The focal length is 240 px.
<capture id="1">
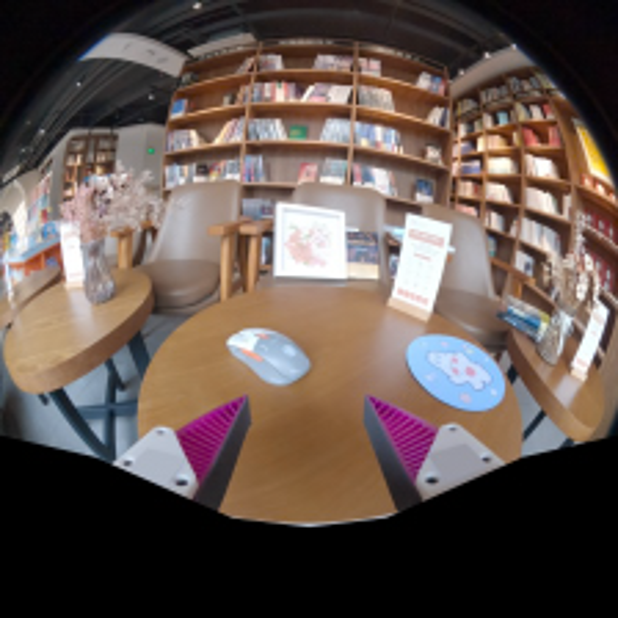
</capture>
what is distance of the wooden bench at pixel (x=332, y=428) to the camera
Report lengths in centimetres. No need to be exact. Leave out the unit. 24
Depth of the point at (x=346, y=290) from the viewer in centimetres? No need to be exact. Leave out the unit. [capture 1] 60
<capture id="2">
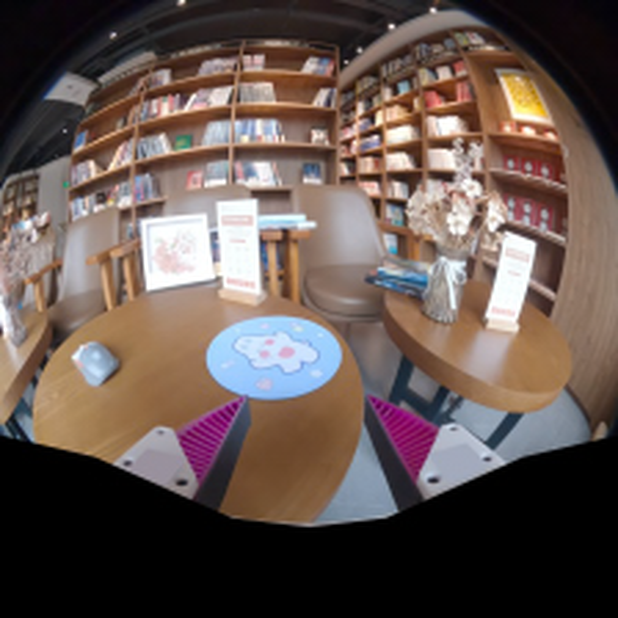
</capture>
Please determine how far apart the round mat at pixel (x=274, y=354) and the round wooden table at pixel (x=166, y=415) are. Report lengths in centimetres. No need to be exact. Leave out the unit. 18
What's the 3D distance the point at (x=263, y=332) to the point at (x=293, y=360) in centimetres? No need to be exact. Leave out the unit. 9
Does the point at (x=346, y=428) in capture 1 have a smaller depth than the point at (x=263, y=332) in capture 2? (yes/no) yes
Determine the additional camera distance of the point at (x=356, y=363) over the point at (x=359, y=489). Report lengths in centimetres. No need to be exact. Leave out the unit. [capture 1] 18
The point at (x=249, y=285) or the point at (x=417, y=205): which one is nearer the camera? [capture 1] point at (x=249, y=285)
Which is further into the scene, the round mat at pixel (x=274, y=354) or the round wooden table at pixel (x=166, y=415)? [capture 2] round mat
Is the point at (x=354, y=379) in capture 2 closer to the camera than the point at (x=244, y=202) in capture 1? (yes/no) yes
